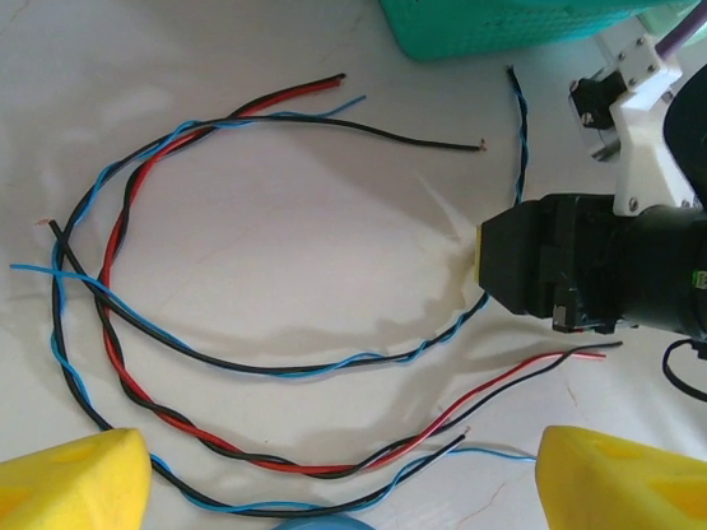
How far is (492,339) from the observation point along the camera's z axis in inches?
12.55

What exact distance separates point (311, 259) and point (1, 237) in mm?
150

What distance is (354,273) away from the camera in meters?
0.290

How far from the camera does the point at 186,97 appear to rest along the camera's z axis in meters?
0.275

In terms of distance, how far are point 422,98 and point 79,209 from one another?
22.7cm

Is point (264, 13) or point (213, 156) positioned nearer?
point (213, 156)

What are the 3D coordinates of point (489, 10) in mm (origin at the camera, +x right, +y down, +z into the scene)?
(73, -136, 270)

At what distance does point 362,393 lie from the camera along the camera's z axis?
0.274 m

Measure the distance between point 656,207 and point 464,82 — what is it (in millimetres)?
180

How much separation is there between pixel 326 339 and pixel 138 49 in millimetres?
190

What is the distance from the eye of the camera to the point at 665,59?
237mm

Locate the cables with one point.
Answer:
[296, 371]

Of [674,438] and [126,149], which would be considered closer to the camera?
[126,149]

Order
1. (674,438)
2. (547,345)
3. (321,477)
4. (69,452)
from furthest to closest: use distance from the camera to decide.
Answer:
(674,438)
(547,345)
(321,477)
(69,452)

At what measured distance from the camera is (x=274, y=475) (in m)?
0.245

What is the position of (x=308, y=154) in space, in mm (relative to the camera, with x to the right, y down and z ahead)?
(-27, -65, 297)

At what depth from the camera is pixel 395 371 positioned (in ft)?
0.938

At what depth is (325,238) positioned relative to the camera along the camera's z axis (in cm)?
28.8
